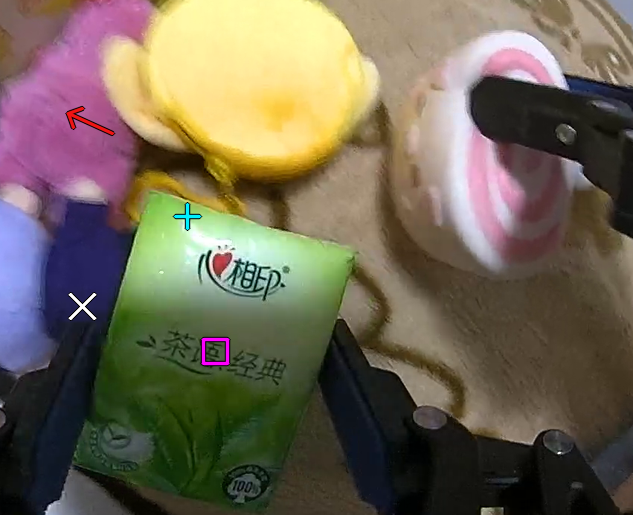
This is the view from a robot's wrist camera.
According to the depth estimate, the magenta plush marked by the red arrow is 13.6 cm from the camera.
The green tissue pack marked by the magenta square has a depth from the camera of 9.9 cm.
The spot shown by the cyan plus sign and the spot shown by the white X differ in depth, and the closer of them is the spot shown by the cyan plus sign.
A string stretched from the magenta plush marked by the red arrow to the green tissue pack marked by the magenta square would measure 10.2 cm.
